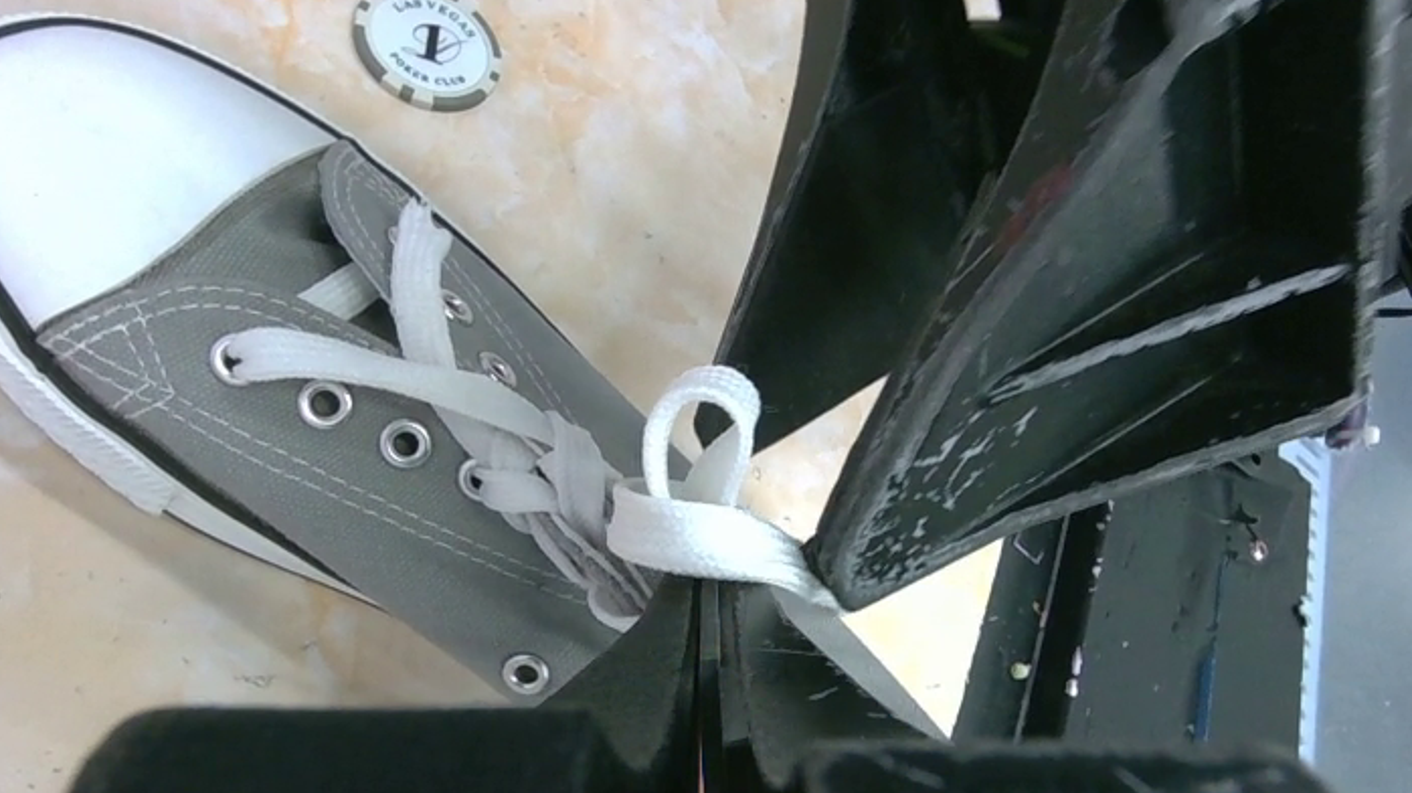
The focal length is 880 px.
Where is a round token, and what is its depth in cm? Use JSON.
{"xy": [425, 35], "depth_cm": 24.2}
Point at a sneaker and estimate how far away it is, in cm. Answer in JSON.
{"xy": [239, 322], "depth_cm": 15.6}
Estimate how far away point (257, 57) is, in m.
0.220
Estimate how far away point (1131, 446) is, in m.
0.129
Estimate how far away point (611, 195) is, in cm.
26.1
